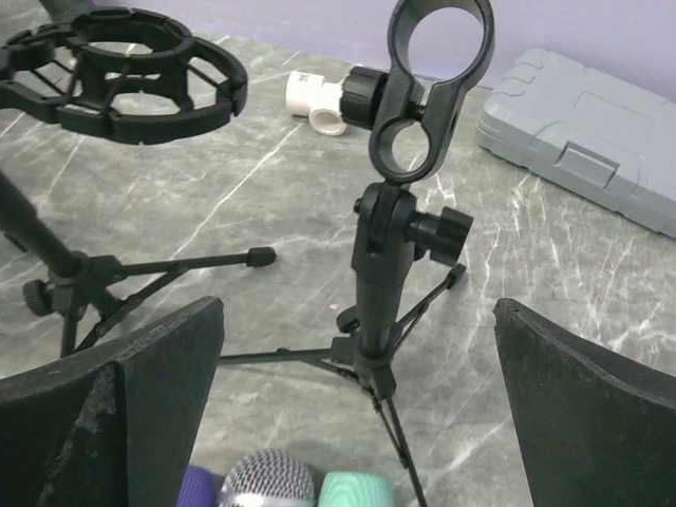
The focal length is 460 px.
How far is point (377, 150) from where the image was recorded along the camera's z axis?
0.132 meters

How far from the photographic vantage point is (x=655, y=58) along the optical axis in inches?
15.03

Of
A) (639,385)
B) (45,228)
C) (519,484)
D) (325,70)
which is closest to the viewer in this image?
(639,385)

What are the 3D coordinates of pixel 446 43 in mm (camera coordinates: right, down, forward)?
(109, -211, 450)

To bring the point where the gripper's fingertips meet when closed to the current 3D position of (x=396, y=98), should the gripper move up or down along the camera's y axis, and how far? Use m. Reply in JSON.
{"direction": "up", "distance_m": 0.061}

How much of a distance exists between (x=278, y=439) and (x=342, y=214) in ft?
0.583

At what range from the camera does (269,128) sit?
1.411 ft

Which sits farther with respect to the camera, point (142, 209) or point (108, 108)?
point (142, 209)

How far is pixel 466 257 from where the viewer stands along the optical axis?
35.5cm

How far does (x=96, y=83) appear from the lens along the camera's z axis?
20.1cm

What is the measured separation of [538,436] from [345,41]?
46.1 centimetres

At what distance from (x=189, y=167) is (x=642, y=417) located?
0.397 meters

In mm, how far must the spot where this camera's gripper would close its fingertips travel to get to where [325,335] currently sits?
180

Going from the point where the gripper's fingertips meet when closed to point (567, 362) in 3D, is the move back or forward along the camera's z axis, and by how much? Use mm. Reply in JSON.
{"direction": "back", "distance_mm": 60}

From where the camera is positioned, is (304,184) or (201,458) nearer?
(201,458)

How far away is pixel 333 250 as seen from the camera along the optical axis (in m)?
0.360

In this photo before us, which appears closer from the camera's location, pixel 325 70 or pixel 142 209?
pixel 142 209

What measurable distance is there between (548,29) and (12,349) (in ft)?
1.639

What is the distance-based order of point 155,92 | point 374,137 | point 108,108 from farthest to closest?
1. point 155,92
2. point 108,108
3. point 374,137

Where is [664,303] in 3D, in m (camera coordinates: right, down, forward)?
(0.251, 0.038, 0.330)

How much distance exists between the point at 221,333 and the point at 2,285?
283 mm

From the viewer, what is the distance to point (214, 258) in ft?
1.069

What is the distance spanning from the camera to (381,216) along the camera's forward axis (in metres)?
0.137

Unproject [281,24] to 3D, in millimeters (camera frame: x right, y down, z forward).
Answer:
(-58, -241, 485)

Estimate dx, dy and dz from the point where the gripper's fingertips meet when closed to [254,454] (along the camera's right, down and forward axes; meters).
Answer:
(-0.051, 0.089, 0.099)

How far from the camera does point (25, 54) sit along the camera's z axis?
0.674 feet

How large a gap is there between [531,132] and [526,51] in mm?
111
